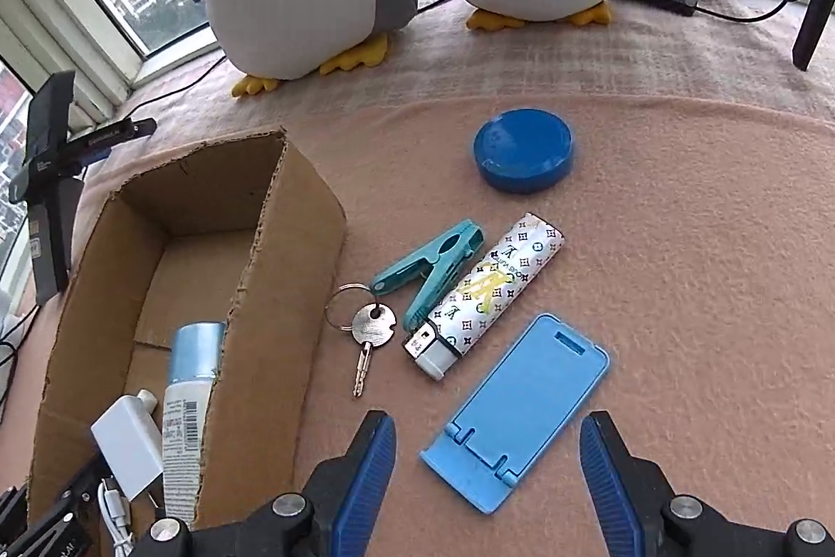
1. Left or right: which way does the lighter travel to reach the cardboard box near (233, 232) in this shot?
Left.
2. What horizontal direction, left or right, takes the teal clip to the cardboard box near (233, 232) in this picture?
Left.
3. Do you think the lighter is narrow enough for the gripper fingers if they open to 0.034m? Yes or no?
Yes.
